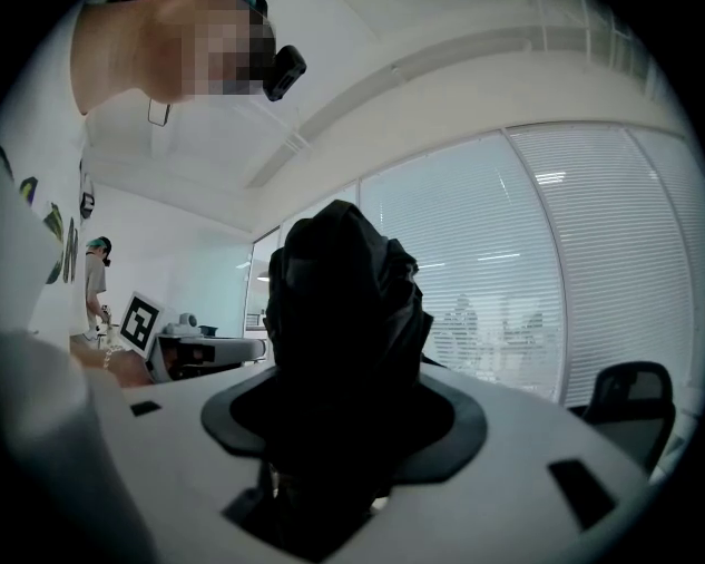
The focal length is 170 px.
Estimate how far the spot at pixel (441, 304) lies from the spot at pixel (329, 188) in the physical scene. Use a full sentence.
A string stretched from the spot at pixel (329, 188) to the spot at pixel (441, 304) would measure 4.8 feet.
Please report the distance between the lens and the spot at pixel (441, 304). Use a full sentence.
The image puts the spot at pixel (441, 304) at a depth of 2.8 feet.
Using depth, how far is the spot at pixel (375, 195) from the spot at pixel (222, 197)? Use a full sentence.
The straight-line distance between the spot at pixel (375, 195) and the spot at pixel (222, 197) is 8.9 feet.
What's the distance to the spot at pixel (222, 197) from the camera position? Use a full sentence.
The camera is separated from the spot at pixel (222, 197) by 7.3 feet.
Tell me the distance from the viewpoint to the spot at pixel (502, 317). Use a full sentence.
The spot at pixel (502, 317) is at a depth of 2.1 feet.
Tell me the distance between the camera and the spot at pixel (306, 172). Use a full sentence.
In camera coordinates, the spot at pixel (306, 172) has a depth of 6.1 feet.
Give the 3D distance separating the spot at pixel (226, 333) and the spot at pixel (306, 172). Use a full sentence.
The spot at pixel (226, 333) and the spot at pixel (306, 172) are 8.3 feet apart.
What's the depth of the spot at pixel (329, 188) in this frame? Tell me briefly.
The depth of the spot at pixel (329, 188) is 5.1 feet.
